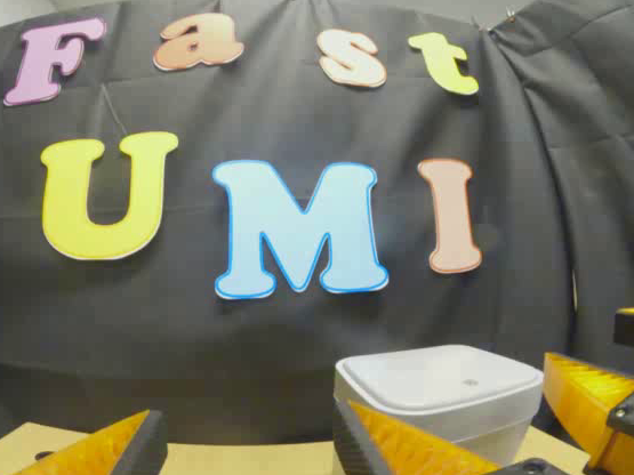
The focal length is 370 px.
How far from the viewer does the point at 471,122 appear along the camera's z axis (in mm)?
1105

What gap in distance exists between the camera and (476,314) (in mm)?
969

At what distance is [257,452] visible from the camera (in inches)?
26.25

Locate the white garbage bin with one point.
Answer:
[439,403]

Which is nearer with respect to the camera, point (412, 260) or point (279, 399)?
point (279, 399)

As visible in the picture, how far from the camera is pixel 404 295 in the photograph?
91.1cm

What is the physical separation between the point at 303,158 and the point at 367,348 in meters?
0.566

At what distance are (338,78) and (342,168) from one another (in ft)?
1.168

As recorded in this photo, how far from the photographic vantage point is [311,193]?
92.4 centimetres

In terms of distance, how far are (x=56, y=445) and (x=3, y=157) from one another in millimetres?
892

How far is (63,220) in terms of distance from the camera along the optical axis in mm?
738

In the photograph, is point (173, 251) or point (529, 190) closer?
point (173, 251)

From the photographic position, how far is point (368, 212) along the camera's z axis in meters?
0.919

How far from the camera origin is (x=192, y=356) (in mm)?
757

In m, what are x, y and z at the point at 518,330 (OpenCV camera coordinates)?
(0.647, 0.310, 0.996)

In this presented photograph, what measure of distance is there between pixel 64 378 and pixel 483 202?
1.293 metres

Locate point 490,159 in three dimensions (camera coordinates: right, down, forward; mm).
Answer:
(586, -292, 1097)
